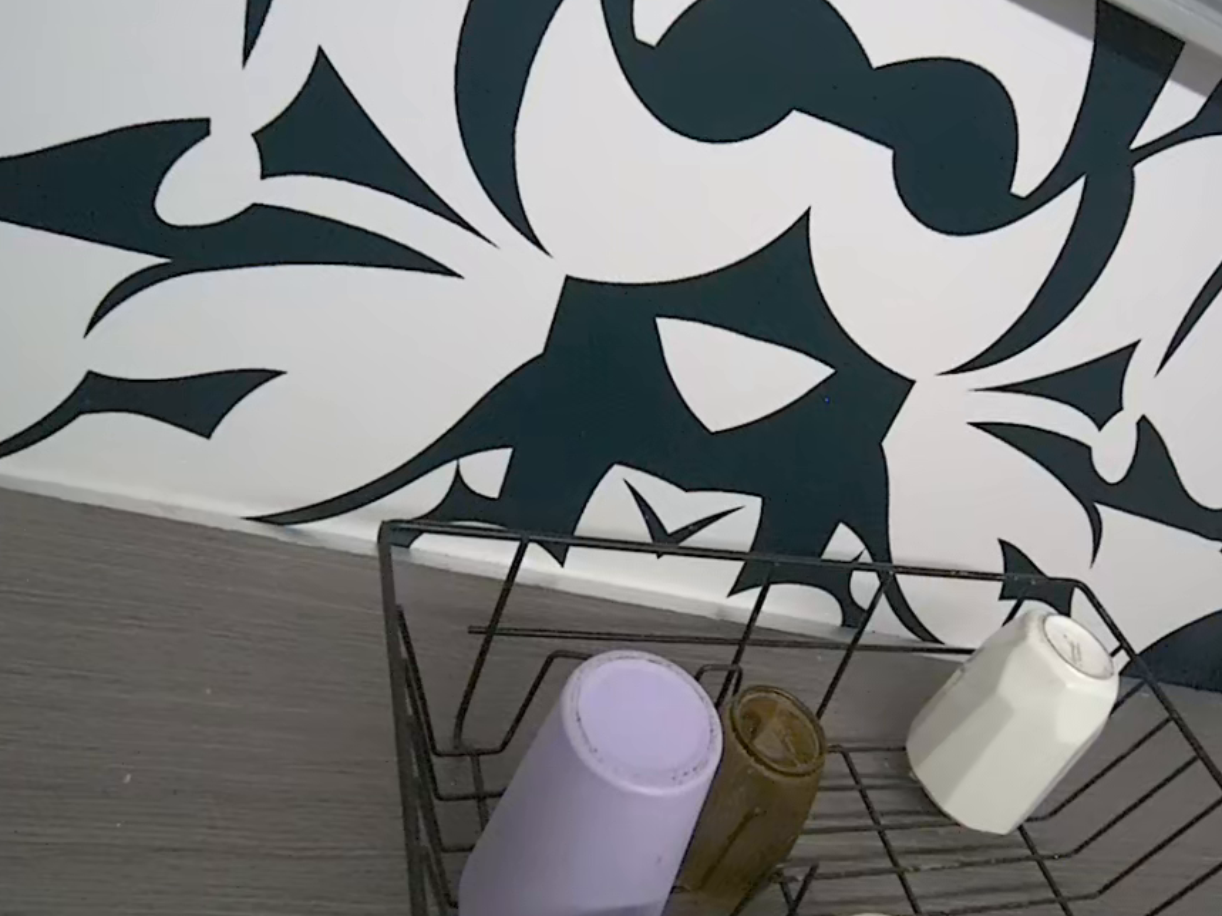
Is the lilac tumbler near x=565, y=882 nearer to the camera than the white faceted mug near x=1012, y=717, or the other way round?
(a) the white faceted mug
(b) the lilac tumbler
b
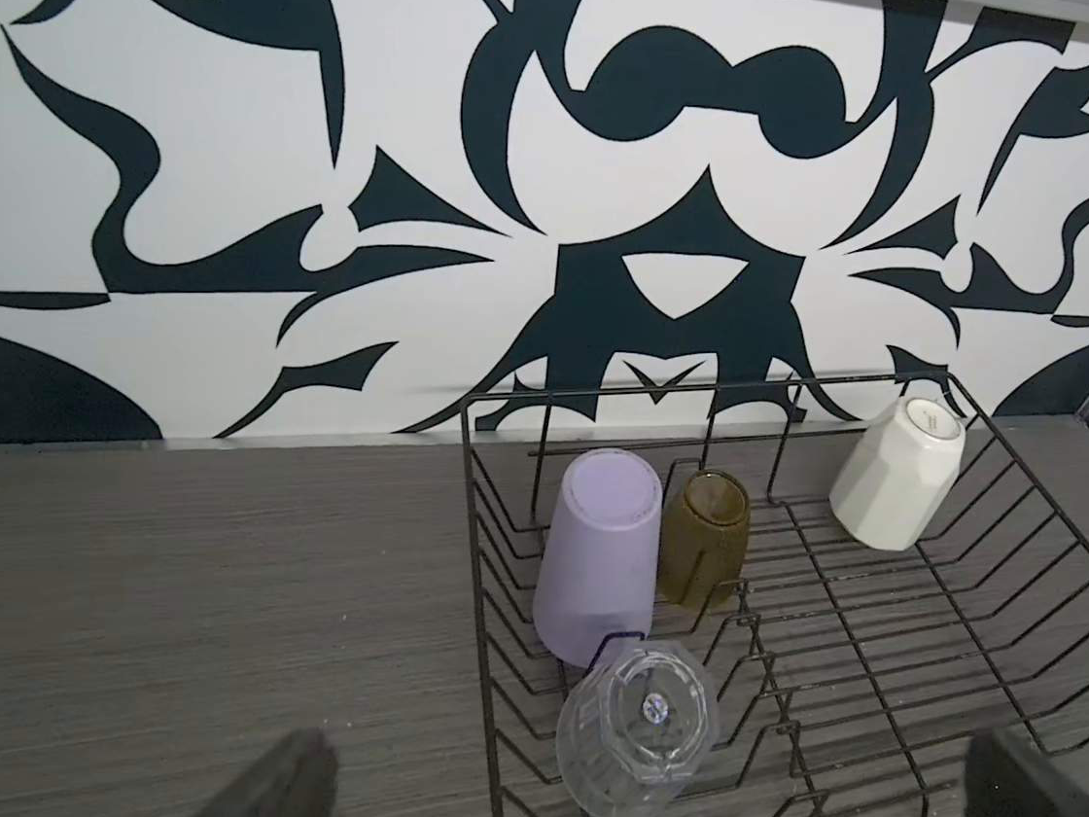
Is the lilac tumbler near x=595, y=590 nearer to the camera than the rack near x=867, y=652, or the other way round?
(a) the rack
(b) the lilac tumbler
b
